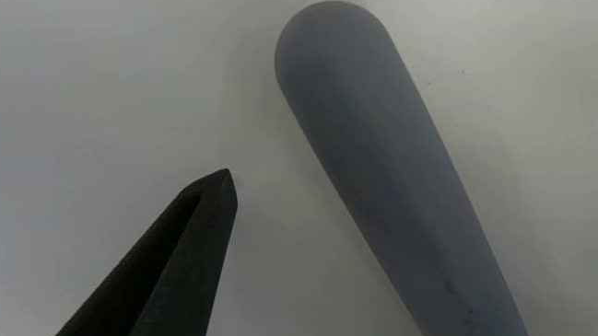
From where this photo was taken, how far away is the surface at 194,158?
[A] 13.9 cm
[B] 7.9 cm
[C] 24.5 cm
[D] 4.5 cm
A

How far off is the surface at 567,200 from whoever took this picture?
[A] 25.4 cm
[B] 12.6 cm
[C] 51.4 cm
B

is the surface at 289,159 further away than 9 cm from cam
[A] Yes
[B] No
A

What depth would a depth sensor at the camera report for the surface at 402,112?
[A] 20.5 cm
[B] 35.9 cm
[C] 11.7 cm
C

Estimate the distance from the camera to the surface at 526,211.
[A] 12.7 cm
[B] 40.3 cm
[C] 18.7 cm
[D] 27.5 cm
A

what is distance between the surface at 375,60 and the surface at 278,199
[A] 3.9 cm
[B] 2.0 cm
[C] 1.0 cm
A

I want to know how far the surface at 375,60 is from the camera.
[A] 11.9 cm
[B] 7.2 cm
A

